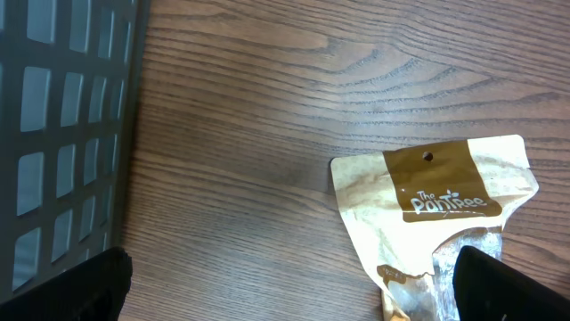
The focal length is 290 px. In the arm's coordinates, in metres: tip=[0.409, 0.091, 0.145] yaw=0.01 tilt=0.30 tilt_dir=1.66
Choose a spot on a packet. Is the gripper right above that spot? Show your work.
Packet: pixel (430, 197)
Going straight down, the gripper lands at: (289, 173)
Error right in the image ≈ 0.105 m
Error up in the image ≈ -0.010 m
Image right, in the arm's axes = (cos(yaw), sin(yaw)) = (cos(0.01), sin(0.01)) = (1.000, 0.010)
Image up, in the arm's axes = (-sin(yaw), cos(yaw)) = (-0.010, 1.000)
Move = error right × image right + error up × image up = 0.105 × (1.000, 0.010) + (-0.010) × (-0.010, 1.000) = (0.105, -0.009) m
Goal = tip + move = (0.409, 0.091) + (0.105, -0.009) = (0.514, 0.082) m
Distance to move = √(0.105² + (-0.009)²) = 0.105 m
Lined up (within 0.02 m)? 0.105 ≥ 0.02, so no
